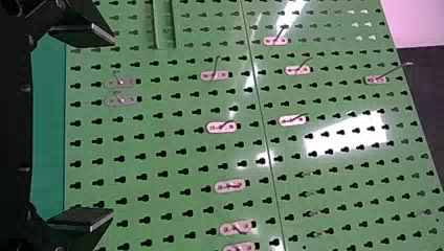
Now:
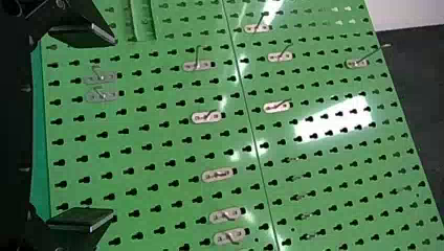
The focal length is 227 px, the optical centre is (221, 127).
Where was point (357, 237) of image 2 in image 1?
out of view
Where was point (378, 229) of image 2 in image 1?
out of view
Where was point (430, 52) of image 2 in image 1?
out of view
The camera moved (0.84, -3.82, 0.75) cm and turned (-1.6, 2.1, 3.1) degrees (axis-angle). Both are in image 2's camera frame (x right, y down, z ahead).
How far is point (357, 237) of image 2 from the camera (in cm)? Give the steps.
Match in image 1: out of view, so can't triangulate
Depth ~ 60.3 cm
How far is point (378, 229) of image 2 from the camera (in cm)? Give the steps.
Match in image 1: out of view, so can't triangulate
Depth ~ 61.8 cm
